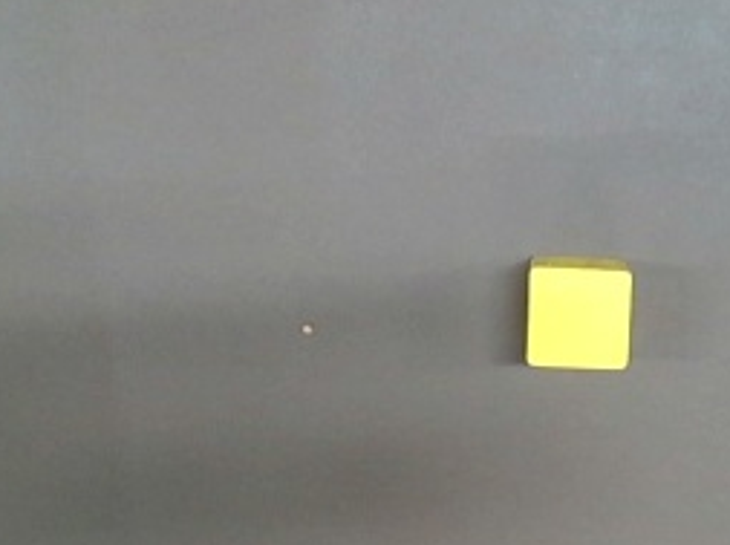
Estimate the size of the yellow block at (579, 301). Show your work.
Real size ≈ 5.2 cm
Edges: (577, 366), (581, 260)
Size in pixels = √((581 − 577)² + (366 − 260)²) = 106 px
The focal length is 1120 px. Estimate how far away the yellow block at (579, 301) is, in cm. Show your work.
Depth = focal length × real size / size in pixels = 1120 × 5.2 / 106 = 54.9 cm
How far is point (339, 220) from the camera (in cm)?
58.9
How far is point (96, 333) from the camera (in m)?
0.60
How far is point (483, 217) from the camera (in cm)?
58.6
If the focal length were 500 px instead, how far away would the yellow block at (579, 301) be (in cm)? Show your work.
Depth = focal length × real size / size in pixels = 500 × 5.2 / 106 = 24.5 cm
